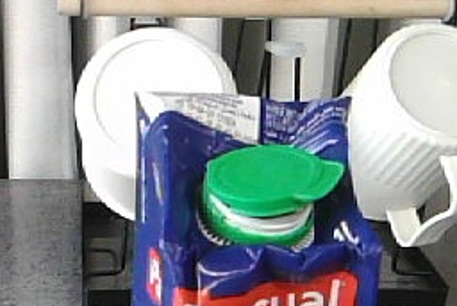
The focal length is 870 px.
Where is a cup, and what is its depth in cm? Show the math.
Position in the image: (431, 97)
Edge pixels: (422, 23), (437, 238)
Size in the image = √((437 - 422)² + (238 - 23)²) = 216 px
True size ≈ 11.6 cm
Distance = focal length · true size / size in the image = 870 · 11.6 / 216 = 46.7 cm
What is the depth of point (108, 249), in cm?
57.9
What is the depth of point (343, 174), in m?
0.230
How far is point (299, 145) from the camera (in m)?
0.247
